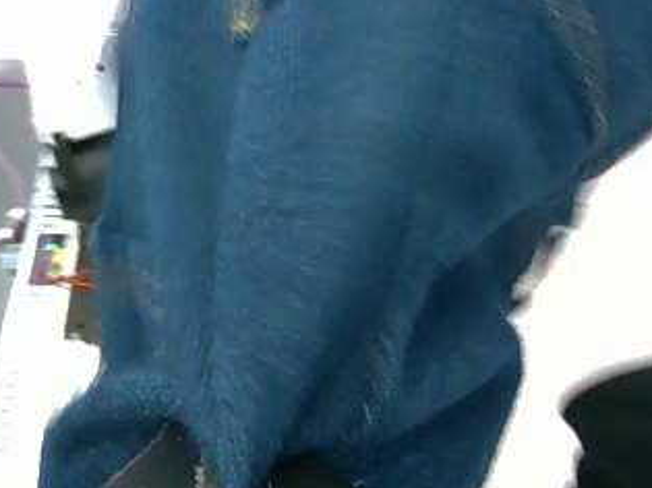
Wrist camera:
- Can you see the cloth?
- Yes.
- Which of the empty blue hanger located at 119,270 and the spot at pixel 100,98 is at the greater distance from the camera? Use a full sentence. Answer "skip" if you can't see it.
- skip
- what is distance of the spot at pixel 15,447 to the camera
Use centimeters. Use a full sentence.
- The distance between the lens and the spot at pixel 15,447 is 58.3 centimeters.
